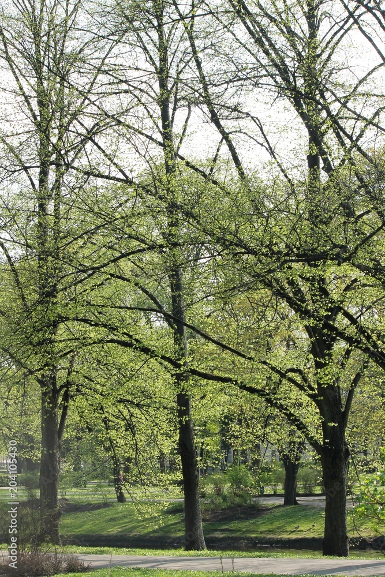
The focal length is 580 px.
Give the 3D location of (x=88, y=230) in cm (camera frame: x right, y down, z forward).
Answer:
(-206, -115, 1148)

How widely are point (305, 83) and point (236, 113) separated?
2.51 m

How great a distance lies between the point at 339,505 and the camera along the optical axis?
1248 centimetres

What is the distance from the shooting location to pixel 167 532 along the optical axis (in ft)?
86.3

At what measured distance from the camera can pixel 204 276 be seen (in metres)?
10.7

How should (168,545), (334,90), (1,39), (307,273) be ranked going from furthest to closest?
1. (168,545)
2. (1,39)
3. (334,90)
4. (307,273)

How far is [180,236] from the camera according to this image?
34.6ft

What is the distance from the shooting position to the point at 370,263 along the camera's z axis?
351 inches

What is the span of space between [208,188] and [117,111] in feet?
13.8

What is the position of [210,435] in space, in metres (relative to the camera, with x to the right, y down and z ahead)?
(0.84, 6.90, 27.20)

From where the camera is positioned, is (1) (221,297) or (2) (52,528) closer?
(1) (221,297)

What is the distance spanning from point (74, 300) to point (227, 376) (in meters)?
3.84

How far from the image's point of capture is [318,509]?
25.5 meters

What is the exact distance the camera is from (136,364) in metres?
13.4

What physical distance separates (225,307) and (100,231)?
3309 mm

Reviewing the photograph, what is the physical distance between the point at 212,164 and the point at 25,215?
4299mm

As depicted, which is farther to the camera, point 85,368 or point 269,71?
point 85,368

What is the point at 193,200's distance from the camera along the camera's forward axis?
1054cm

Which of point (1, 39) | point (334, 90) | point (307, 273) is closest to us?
point (307, 273)

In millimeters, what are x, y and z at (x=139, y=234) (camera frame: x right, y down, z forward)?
(-1016, -1032, 11078)

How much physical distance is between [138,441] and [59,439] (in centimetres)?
303

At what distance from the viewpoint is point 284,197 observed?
33.6ft
